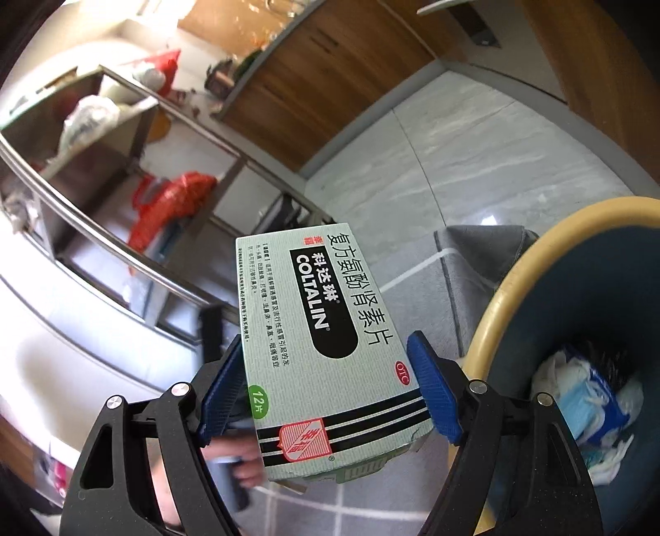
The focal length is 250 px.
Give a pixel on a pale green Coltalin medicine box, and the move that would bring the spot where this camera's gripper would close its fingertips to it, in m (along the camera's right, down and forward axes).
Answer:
(317, 342), offset (-0.007, -0.007, -0.023)

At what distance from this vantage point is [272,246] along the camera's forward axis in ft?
0.455

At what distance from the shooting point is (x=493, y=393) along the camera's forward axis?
0.068 meters

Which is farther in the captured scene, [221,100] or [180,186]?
[221,100]

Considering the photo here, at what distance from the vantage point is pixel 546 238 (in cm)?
13.2

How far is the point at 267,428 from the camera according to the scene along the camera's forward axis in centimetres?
7.9

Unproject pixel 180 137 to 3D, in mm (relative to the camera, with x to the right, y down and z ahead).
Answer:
(-819, -738, 1064)

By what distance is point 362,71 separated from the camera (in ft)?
3.505

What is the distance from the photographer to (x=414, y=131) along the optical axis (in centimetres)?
91.5

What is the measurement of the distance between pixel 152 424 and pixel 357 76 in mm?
1549

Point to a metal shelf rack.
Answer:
[123, 164]

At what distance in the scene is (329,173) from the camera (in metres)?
1.415

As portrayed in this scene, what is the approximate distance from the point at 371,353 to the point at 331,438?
1.59 inches

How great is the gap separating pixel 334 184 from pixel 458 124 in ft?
2.313

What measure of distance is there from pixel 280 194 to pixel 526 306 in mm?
919

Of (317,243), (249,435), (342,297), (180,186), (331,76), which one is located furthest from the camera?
(331,76)

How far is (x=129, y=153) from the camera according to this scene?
72.7 centimetres

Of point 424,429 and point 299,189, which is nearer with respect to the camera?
point 424,429

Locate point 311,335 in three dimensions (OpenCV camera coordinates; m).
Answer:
(-0.008, 0.027, 0.108)
